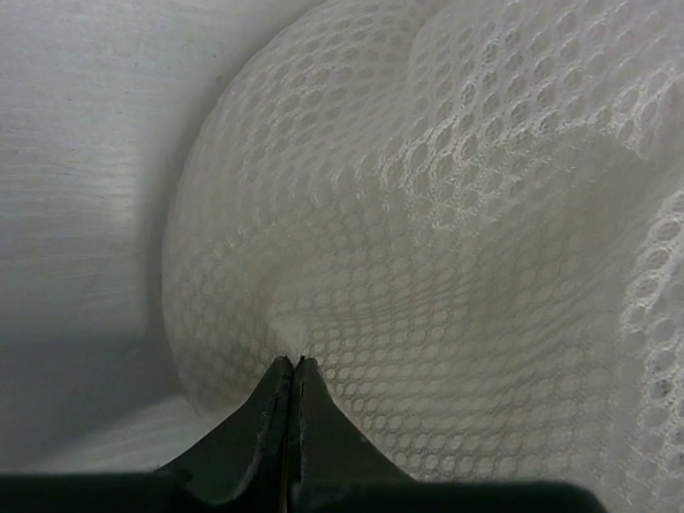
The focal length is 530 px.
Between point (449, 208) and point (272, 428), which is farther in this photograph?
point (449, 208)

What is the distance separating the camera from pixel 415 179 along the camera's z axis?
115 millimetres

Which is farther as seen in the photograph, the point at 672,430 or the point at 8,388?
the point at 8,388

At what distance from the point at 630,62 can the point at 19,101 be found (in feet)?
0.388

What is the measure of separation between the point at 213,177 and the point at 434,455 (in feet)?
0.268

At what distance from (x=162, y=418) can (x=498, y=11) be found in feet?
0.435

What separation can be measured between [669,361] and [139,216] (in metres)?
0.111

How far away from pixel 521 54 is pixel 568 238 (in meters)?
0.040

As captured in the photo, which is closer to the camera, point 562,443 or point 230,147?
point 562,443

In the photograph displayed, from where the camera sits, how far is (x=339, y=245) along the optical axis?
0.411ft

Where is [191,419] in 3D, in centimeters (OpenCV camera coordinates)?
(-4.4, 4.8, 15.1)

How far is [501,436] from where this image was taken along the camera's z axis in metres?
0.109

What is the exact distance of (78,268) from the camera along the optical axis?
0.376 ft

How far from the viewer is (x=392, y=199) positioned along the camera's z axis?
11.8 cm

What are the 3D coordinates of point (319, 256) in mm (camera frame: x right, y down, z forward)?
(-5, 0, 126)

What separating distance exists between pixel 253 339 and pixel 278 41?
0.072 meters

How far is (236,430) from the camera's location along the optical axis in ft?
0.300

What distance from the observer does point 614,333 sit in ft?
0.314

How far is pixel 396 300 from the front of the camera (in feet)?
0.428

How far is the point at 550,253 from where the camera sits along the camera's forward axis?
116 millimetres

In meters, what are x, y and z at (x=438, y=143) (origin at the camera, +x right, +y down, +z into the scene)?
(0.020, -0.024, 0.114)
